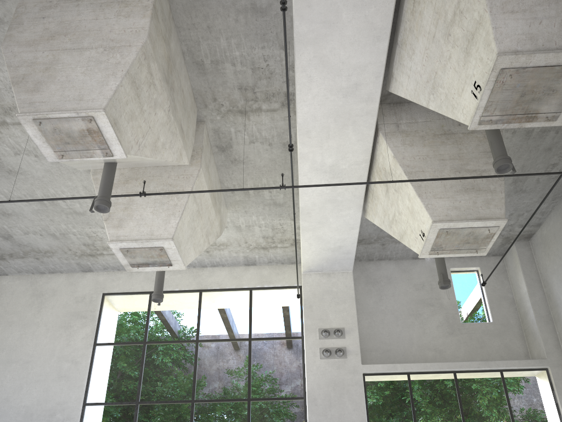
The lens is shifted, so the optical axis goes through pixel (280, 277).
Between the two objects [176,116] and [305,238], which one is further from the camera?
[305,238]

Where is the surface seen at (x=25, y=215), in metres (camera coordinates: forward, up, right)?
(12.13, 1.58, -6.43)

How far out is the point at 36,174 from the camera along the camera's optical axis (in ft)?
35.4

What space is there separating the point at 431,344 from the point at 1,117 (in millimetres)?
11320

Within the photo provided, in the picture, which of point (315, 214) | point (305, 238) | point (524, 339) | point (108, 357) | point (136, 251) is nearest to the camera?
point (136, 251)

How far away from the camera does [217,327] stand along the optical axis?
63.6 meters

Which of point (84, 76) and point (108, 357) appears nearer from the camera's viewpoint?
point (84, 76)

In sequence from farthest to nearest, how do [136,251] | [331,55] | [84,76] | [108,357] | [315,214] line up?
[108,357] → [315,214] → [136,251] → [331,55] → [84,76]

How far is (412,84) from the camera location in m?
7.29

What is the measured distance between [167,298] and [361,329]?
1684 cm

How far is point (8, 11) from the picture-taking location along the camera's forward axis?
24.5ft

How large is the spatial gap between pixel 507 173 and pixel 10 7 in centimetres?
1015

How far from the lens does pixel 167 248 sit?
27.6 ft

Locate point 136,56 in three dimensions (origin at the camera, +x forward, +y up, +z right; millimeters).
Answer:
(6040, 2769, -1812)

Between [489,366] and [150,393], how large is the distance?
19607mm

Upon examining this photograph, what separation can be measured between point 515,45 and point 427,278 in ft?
30.6

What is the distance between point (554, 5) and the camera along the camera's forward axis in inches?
204

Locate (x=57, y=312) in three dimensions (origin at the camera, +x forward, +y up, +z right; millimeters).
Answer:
(14171, -1022, -6558)

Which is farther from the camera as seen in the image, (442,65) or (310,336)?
(310,336)

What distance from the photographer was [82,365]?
13.4 meters

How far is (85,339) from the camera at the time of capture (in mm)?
13732

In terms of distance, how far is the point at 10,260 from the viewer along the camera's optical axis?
555 inches

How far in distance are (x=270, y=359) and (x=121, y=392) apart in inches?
385
